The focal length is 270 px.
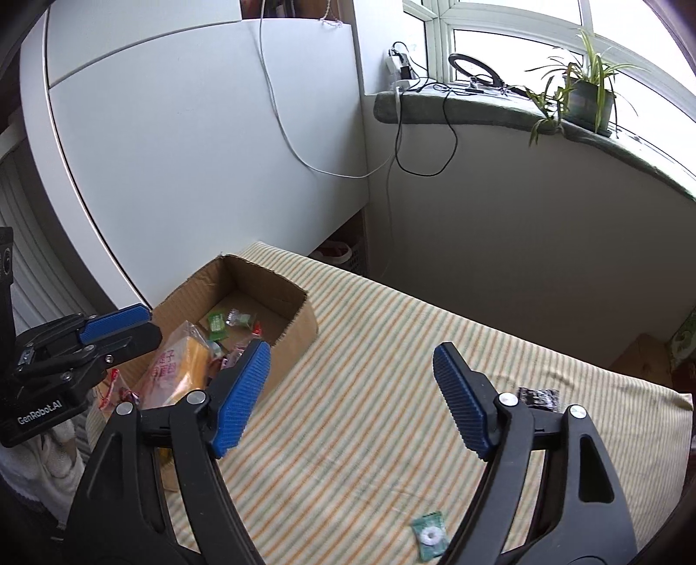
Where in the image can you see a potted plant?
(587,100)

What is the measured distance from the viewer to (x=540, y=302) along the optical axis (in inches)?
23.62

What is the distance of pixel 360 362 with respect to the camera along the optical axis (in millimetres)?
271

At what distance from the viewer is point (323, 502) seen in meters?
0.166

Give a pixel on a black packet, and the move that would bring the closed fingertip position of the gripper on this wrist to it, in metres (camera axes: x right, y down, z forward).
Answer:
[540,398], offset (0.191, 0.088, 0.068)

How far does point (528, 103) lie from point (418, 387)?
938 mm

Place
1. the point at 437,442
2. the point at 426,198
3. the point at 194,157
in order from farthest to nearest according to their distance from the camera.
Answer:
the point at 426,198 → the point at 194,157 → the point at 437,442

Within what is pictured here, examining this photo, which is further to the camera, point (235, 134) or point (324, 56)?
point (324, 56)

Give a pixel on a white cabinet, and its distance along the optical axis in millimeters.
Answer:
[196, 152], 318 millimeters

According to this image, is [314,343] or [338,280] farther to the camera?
[338,280]

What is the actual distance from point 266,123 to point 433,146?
376 millimetres

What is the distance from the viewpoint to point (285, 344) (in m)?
0.240

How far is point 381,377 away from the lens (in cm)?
25.6

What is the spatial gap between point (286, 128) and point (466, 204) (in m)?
0.439

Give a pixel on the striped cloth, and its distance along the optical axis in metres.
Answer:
(370, 370), 0.264 metres

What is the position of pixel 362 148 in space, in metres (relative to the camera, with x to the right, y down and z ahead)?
(0.035, -0.336, 0.659)

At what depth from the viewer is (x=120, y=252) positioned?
0.264 metres

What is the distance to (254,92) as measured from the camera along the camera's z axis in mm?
352

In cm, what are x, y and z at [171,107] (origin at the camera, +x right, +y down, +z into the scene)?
(-24.3, -22.8, 25.1)

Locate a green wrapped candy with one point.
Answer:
(429, 533)

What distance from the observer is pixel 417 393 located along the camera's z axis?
0.780 feet

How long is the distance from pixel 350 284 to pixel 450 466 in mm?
252

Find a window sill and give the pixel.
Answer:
(479,109)
